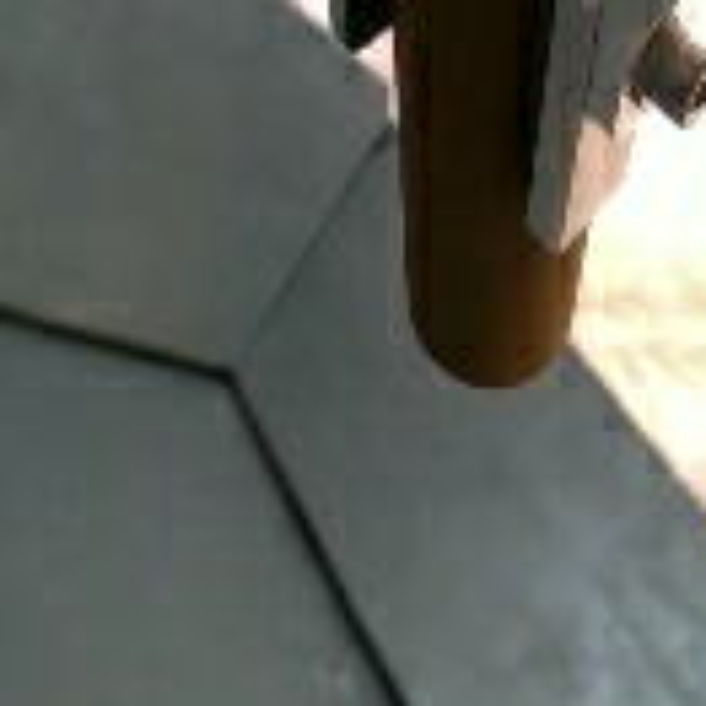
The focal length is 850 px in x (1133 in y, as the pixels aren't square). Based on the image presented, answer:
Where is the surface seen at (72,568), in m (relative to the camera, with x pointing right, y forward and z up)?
(-0.115, 0.364, -0.066)

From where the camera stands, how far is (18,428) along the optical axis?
39.8cm

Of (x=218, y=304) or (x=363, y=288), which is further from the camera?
(x=363, y=288)

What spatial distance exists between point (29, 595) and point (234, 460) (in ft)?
0.575

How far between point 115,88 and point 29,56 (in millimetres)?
52

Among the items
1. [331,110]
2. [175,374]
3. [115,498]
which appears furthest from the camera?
[331,110]

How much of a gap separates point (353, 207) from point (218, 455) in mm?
196

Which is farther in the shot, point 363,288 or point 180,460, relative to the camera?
point 363,288

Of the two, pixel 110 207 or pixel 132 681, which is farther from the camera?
pixel 110 207

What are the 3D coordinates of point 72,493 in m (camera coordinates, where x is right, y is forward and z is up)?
(-0.125, 0.394, -0.047)

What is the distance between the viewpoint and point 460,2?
4.70 inches

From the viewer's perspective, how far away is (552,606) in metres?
0.467

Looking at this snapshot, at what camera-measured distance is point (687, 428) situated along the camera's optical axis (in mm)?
601

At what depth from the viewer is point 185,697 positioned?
0.360 metres

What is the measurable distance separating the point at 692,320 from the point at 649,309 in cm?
3.3

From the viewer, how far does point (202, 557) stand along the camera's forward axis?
1.400 feet

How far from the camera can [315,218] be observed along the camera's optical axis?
612mm

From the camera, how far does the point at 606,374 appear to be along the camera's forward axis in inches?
25.13

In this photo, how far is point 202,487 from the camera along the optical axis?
0.466 m

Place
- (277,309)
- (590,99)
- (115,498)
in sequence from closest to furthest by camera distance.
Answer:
1. (590,99)
2. (115,498)
3. (277,309)

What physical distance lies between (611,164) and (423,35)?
33mm

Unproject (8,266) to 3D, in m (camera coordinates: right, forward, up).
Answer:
(-0.172, 0.434, 0.033)

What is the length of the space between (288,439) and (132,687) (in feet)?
0.653
